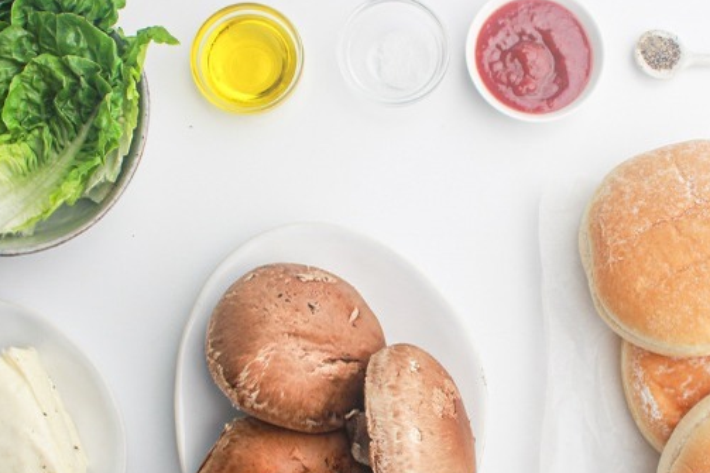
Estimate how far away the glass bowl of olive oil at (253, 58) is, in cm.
64.7
